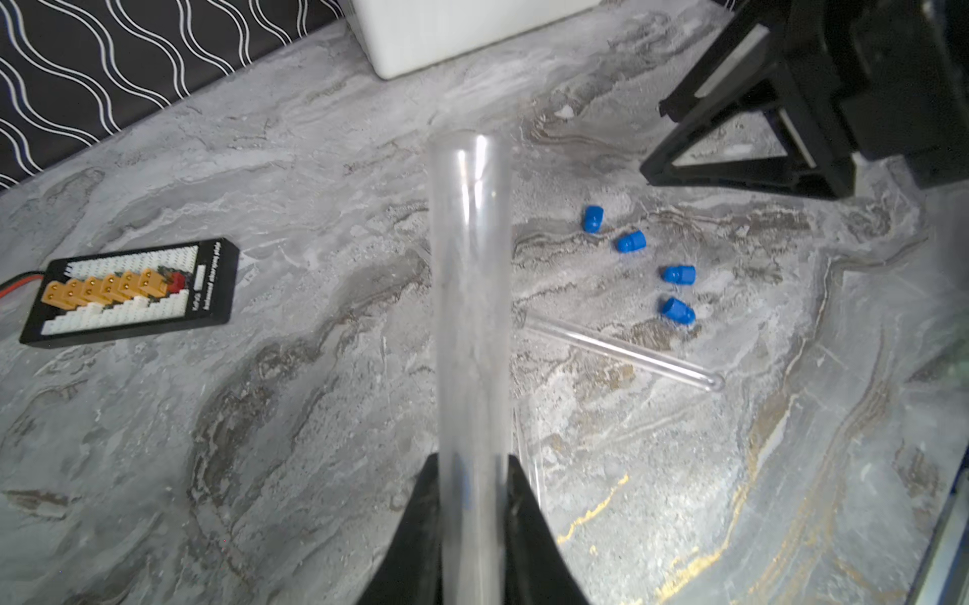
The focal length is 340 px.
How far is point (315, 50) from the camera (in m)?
0.420
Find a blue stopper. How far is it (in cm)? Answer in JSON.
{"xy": [631, 242], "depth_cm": 29.2}
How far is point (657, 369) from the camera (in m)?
0.259
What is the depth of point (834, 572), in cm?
20.9
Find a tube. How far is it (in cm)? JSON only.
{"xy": [667, 366], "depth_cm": 26.0}
